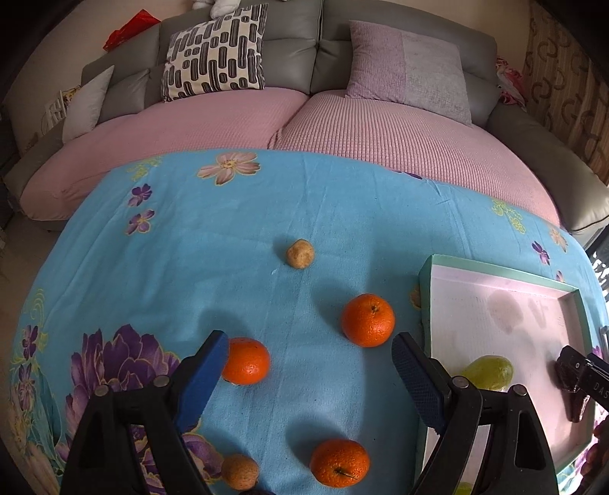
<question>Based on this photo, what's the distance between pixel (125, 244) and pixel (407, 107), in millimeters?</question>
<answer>I get 694 mm.</answer>
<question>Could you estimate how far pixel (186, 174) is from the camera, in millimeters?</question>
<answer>I'd say 277 mm.</answer>
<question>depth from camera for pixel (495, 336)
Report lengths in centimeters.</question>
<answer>Close to 16.4 cm.</answer>
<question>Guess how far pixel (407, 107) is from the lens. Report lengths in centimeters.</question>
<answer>48.9 cm.</answer>
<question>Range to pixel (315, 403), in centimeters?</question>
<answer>14.1 cm from the camera.</answer>
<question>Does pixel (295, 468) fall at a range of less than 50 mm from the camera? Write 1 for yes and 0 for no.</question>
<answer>0</answer>
